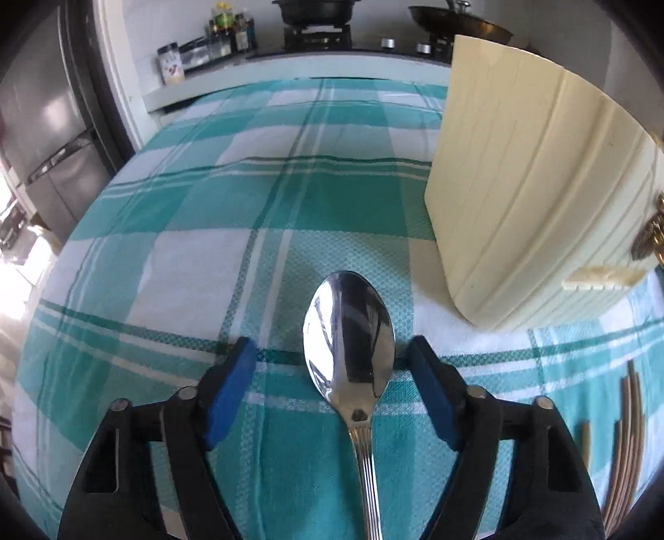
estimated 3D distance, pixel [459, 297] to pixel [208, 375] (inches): 4.8
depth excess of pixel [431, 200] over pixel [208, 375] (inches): 3.1
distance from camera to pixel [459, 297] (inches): 4.8
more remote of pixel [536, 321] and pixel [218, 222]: pixel [218, 222]
